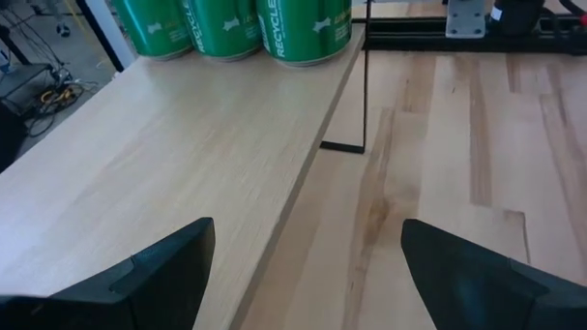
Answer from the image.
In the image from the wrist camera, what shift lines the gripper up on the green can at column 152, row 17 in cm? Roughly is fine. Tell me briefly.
Approximately 11 centimetres left and 9 centimetres up.
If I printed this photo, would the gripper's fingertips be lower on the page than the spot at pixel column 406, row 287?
No.
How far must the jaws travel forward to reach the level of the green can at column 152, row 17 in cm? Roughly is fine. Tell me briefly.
Roughly 17 centimetres.
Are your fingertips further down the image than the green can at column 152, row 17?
Yes.
